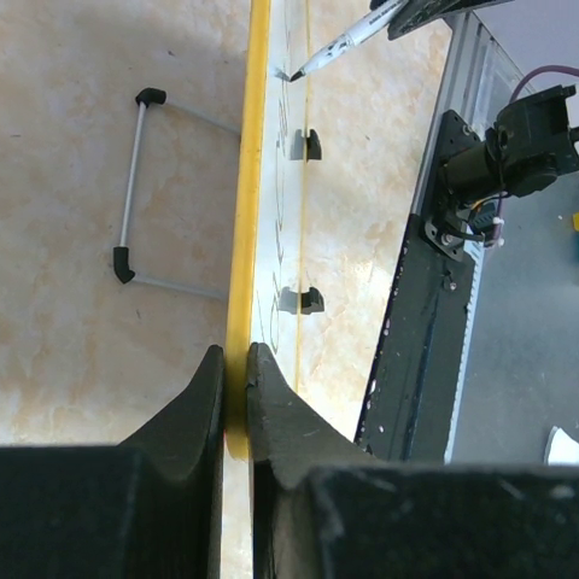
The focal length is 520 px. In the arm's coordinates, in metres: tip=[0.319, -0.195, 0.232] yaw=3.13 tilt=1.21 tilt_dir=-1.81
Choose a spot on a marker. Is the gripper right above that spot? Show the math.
Marker: at (341, 41)
Where the gripper would land: (58, 399)
Gap right in the image ~ 0.082 m
Gap up in the image ~ 0.174 m
Image right, in the arm's axes = (cos(yaw), sin(yaw)) = (cos(3.13), sin(3.13)) = (-1.000, 0.012)
Image up, in the arm's axes = (-sin(yaw), cos(yaw)) = (-0.012, -1.000)
Move = gap right * image right + gap up * image up = 0.082 * (-1.000, 0.012) + 0.174 * (-0.012, -1.000) = (-0.084, -0.173) m
Goal = tip + move = (0.319, -0.195) + (-0.084, -0.173) = (0.235, -0.368) m
Length of the move = sqrt((-0.084)**2 + (-0.173)**2) = 0.192 m
Lined up (within 0.02 m)? 0.192 >= 0.02, so no
